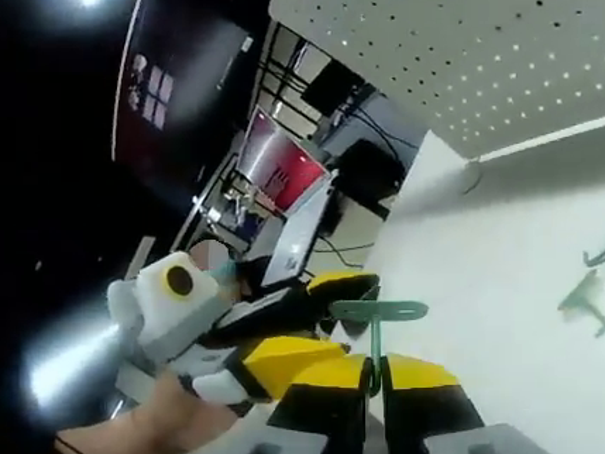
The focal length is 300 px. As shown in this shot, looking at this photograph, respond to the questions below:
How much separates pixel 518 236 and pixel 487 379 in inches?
5.97

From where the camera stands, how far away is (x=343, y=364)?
9.6 cm

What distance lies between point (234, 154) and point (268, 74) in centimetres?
168.5

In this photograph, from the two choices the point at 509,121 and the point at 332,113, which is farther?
the point at 332,113

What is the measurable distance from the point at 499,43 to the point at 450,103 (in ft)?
0.383

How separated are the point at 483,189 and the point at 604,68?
0.232 m

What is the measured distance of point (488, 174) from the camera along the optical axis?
0.341m

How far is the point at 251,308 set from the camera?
0.223 metres

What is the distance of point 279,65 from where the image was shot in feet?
15.740

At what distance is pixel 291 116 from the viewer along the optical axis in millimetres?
5620

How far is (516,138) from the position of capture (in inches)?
11.25

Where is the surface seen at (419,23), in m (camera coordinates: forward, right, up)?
(0.231, 0.106, 0.206)

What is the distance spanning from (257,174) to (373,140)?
1.766 meters

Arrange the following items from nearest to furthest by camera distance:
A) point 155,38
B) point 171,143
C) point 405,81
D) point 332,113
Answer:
point 405,81, point 155,38, point 171,143, point 332,113

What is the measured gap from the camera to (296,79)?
16.122ft

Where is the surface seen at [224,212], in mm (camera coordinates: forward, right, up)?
(5656, -1516, 271)

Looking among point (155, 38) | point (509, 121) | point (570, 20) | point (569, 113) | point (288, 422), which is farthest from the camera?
point (155, 38)

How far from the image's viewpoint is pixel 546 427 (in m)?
0.122

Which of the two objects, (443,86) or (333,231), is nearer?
(443,86)

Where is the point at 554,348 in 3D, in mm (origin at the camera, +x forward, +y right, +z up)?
(152, 184, -99)

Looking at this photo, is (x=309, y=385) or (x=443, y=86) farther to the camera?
(x=443, y=86)

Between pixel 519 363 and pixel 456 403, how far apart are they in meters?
0.187

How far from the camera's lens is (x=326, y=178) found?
68.4 centimetres
